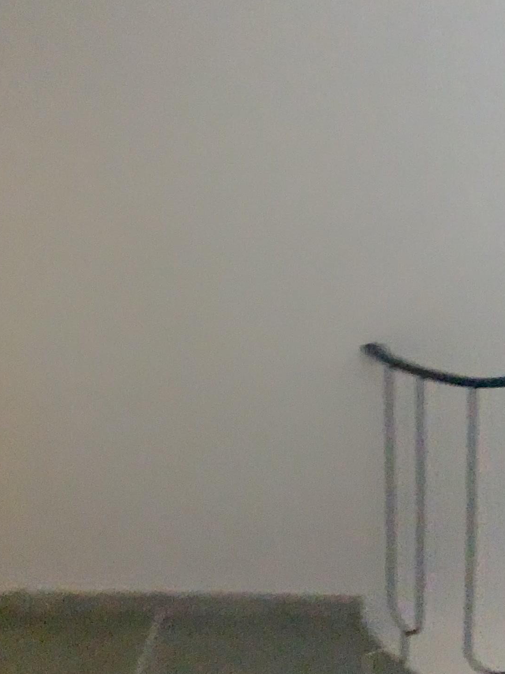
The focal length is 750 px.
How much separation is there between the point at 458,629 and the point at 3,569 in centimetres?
157

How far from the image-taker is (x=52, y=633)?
2425 millimetres

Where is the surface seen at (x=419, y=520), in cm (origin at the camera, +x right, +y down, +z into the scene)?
(54, 59, 241)

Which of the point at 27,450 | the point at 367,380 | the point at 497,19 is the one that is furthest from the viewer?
the point at 27,450

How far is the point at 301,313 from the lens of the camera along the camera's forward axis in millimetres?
2301

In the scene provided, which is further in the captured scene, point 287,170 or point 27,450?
point 27,450

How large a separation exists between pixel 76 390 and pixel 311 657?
1.10 meters

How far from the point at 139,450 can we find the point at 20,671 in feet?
2.42

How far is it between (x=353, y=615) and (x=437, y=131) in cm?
156

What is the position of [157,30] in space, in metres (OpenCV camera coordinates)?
(-0.28, -0.89, 2.15)

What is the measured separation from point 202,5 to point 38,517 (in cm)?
173

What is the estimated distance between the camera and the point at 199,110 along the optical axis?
7.19 ft

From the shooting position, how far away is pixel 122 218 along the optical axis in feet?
7.52

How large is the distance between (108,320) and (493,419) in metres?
1.24

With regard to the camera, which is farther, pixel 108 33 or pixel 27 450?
pixel 27 450

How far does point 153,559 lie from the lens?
8.37 feet

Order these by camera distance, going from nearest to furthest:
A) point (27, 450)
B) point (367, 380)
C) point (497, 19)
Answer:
point (497, 19) → point (367, 380) → point (27, 450)

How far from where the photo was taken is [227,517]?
8.13ft

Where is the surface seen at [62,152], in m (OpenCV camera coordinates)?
(-0.58, -0.56, 2.26)

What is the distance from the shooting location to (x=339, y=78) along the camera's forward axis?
213 cm

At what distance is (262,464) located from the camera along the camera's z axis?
7.95ft

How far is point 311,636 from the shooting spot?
237 cm

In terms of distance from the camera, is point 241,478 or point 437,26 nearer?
point 437,26
